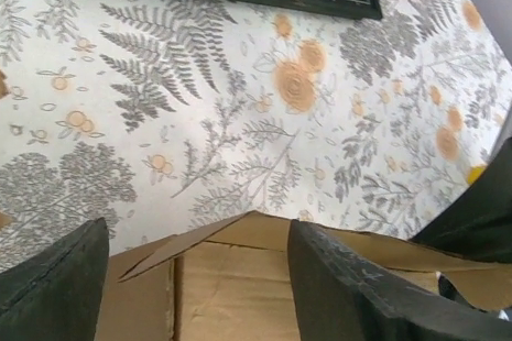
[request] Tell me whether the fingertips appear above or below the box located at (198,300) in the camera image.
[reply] above
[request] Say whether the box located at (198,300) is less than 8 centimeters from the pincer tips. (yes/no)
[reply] yes
